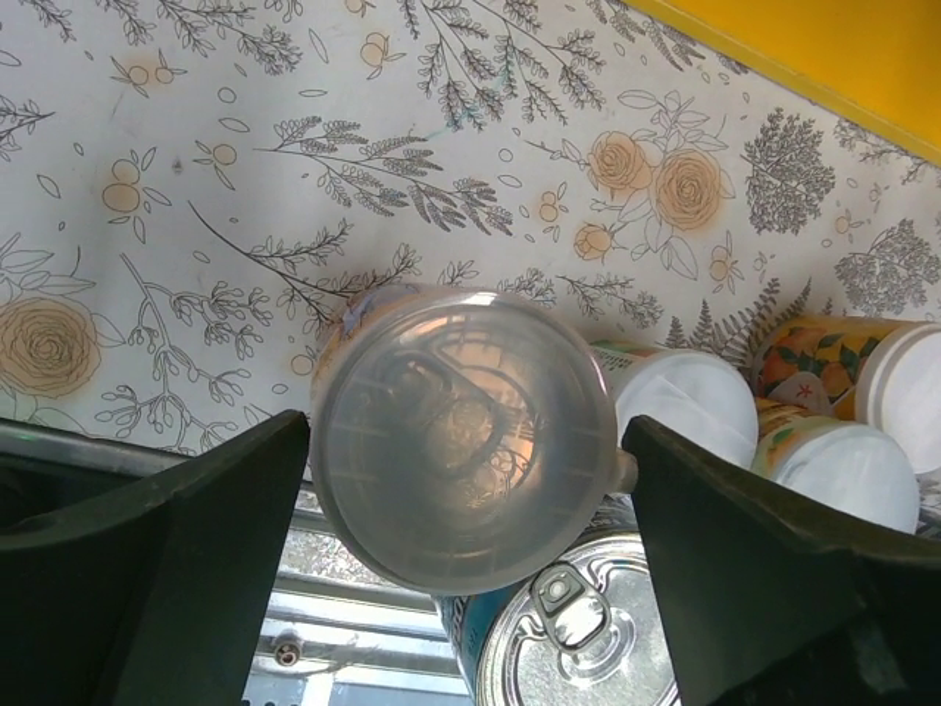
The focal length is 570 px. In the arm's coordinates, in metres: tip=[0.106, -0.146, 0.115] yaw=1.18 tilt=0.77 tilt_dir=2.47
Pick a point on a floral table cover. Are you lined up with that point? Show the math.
Floral table cover: pixel (224, 168)
Where the gripper would land if lowered vertically: (459, 432)
Gap right in the picture ≈ -0.069 m
Gap up in the picture ≈ 0.083 m
Picture right, in the arm's axes = (cos(yaw), sin(yaw)) = (cos(1.18), sin(1.18)) = (0.381, 0.925)
Picture up, in the arm's axes = (-sin(yaw), cos(yaw)) = (-0.925, 0.381)
Move = gap right × picture right + gap up × picture up = -0.069 × (0.381, 0.925) + 0.083 × (-0.925, 0.381) = (-0.103, -0.032) m
Goal = tip + move = (0.106, -0.146) + (-0.103, -0.032) = (0.003, -0.178) m
Length of the move = √((-0.103)² + (-0.032)²) = 0.108 m
Lined up (within 0.02 m)? 0.108 ≥ 0.02, so no
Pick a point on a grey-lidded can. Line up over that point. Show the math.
Grey-lidded can: pixel (574, 633)
Where the gripper would land if lowered vertically: (459, 432)
Gap right in the picture ≈ 0.037 m
Gap up in the picture ≈ -0.065 m
Picture right, in the arm's axes = (cos(yaw), sin(yaw)) = (cos(1.18), sin(1.18)) = (0.381, 0.925)
Picture up, in the arm's axes = (-sin(yaw), cos(yaw)) = (-0.925, 0.381)
Move = gap right × picture right + gap up × picture up = 0.037 × (0.381, 0.925) + (-0.065) × (-0.925, 0.381) = (0.074, 0.009) m
Goal = tip + move = (0.106, -0.146) + (0.074, 0.009) = (0.180, -0.137) m
Length of the move = √(0.074² + 0.009²) = 0.075 m
Lined up to begin with (within 0.02 m)? 0.075 ≥ 0.02, so no
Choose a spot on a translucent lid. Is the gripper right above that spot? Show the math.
Translucent lid: pixel (462, 452)
Where the gripper would land if lowered vertically: (459, 432)
Gap right in the picture ≈ -0.006 m
Gap up in the picture ≈ 0.003 m
Picture right, in the arm's axes = (cos(yaw), sin(yaw)) = (cos(1.18), sin(1.18)) = (0.381, 0.925)
Picture up, in the arm's axes = (-sin(yaw), cos(yaw)) = (-0.925, 0.381)
Move = gap right × picture right + gap up × picture up = -0.006 × (0.381, 0.925) + 0.003 × (-0.925, 0.381) = (-0.005, -0.004) m
Goal = tip + move = (0.106, -0.146) + (-0.005, -0.004) = (0.101, -0.150) m
Length of the move = √((-0.005)² + (-0.004)²) = 0.006 m
Lined up (within 0.02 m)? 0.006 < 0.02, so yes
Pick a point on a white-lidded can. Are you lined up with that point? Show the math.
White-lidded can: pixel (691, 390)
Where the gripper would land if lowered vertically: (459, 432)
Gap right in the picture ≈ 0.101 m
Gap up in the picture ≈ -0.002 m
Picture right, in the arm's axes = (cos(yaw), sin(yaw)) = (cos(1.18), sin(1.18)) = (0.381, 0.925)
Picture up, in the arm's axes = (-sin(yaw), cos(yaw)) = (-0.925, 0.381)
Move = gap right × picture right + gap up × picture up = 0.101 × (0.381, 0.925) + (-0.002) × (-0.925, 0.381) = (0.040, 0.093) m
Goal = tip + move = (0.106, -0.146) + (0.040, 0.093) = (0.146, -0.053) m
Length of the move = √(0.040² + 0.093²) = 0.101 m
Lined up (within 0.02 m)? 0.101 ≥ 0.02, so no
